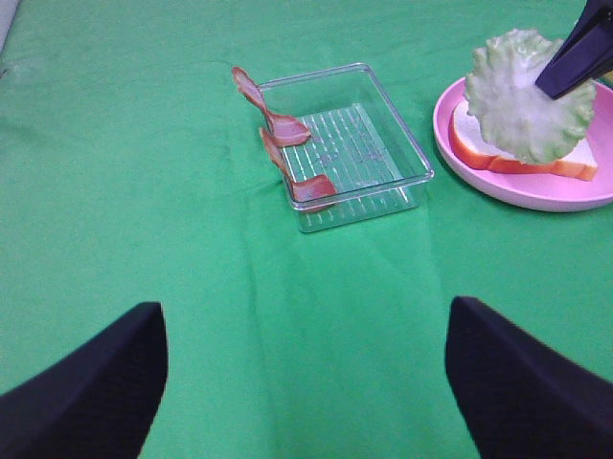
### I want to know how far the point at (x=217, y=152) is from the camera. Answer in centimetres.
approximately 52.7 cm

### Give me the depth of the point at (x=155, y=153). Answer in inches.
approximately 20.9 in

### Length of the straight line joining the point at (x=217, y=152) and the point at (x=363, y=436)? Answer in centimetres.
approximately 32.7 cm

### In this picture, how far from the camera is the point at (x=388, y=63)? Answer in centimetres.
approximately 62.5 cm

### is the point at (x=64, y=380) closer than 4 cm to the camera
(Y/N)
N

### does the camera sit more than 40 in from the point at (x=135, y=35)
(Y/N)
N

